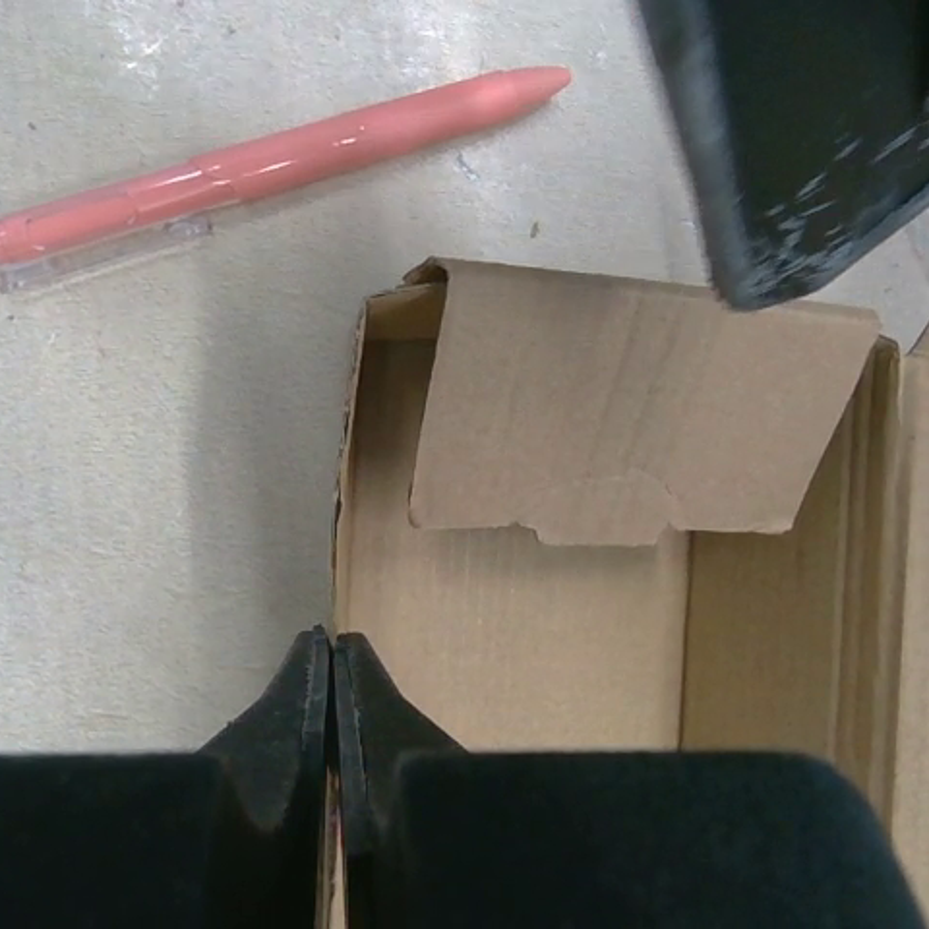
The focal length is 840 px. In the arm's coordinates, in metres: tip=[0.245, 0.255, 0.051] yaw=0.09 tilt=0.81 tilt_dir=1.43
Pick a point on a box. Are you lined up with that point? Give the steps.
Box: pixel (604, 426)
Where the gripper would land if it went straight down: (287, 645)
Offset right in the image ≈ 0.049 m
Offset up in the image ≈ 0.044 m
Image right, in the arm's axes = (cos(yaw), sin(yaw)) = (cos(0.09), sin(0.09)) = (0.996, 0.090)
Image up, in the arm's axes = (-sin(yaw), cos(yaw)) = (-0.090, 0.996)
Move = offset right × image right + offset up × image up = 0.049 × (0.996, 0.090) + 0.044 × (-0.090, 0.996) = (0.045, 0.048) m
Goal = tip + move = (0.245, 0.255) + (0.045, 0.048) = (0.290, 0.303) m
Length of the move = √(0.045² + 0.048²) = 0.066 m
Lined up (within 0.02 m)? 0.066 ≥ 0.02, so no
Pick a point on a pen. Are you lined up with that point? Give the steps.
Pen: pixel (109, 223)
Where the gripper would land if it went straight down: (287, 645)
Offset right in the image ≈ -0.038 m
Offset up in the image ≈ 0.089 m
Image right, in the arm's axes = (cos(yaw), sin(yaw)) = (cos(0.09), sin(0.09)) = (0.996, 0.090)
Image up, in the arm's axes = (-sin(yaw), cos(yaw)) = (-0.090, 0.996)
Move = offset right × image right + offset up × image up = -0.038 × (0.996, 0.090) + 0.089 × (-0.090, 0.996) = (-0.046, 0.085) m
Goal = tip + move = (0.245, 0.255) + (-0.046, 0.085) = (0.199, 0.340) m
Length of the move = √((-0.046)² + 0.085²) = 0.097 m
Lined up (within 0.02 m)? 0.097 ≥ 0.02, so no
